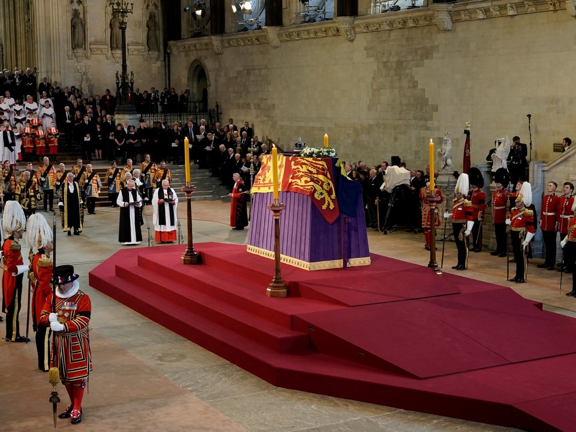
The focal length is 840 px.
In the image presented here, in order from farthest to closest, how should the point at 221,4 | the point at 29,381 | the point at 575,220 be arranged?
the point at 221,4, the point at 575,220, the point at 29,381

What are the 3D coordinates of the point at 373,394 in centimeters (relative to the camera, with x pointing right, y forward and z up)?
(84, 818, -175)

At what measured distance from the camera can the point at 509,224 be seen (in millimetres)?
13871

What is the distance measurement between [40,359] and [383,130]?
581 inches

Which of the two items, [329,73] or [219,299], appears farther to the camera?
[329,73]

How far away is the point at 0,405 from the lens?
821 centimetres

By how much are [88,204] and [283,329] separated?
44.0 ft

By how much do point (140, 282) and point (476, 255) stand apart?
6.80m

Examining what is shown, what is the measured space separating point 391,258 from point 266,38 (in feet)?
54.6

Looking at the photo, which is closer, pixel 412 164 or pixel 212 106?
pixel 412 164

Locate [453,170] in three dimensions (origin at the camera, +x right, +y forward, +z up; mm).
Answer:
(3814, 19174, 1037)

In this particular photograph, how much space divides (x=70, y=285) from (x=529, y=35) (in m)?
13.5

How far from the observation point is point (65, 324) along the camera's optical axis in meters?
7.67

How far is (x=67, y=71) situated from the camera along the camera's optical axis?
30.9 metres

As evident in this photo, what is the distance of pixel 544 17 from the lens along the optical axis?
58.4ft

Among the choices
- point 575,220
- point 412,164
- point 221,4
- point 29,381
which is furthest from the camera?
point 221,4

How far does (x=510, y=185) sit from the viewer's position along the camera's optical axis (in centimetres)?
1640

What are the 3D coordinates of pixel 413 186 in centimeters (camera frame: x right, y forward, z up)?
(281, 1863, 67)

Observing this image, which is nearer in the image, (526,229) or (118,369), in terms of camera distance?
(118,369)

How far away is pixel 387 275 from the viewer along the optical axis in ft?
34.5

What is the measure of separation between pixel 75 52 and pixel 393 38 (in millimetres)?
13918

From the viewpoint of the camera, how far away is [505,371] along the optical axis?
8.40m

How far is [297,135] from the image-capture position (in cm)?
2598
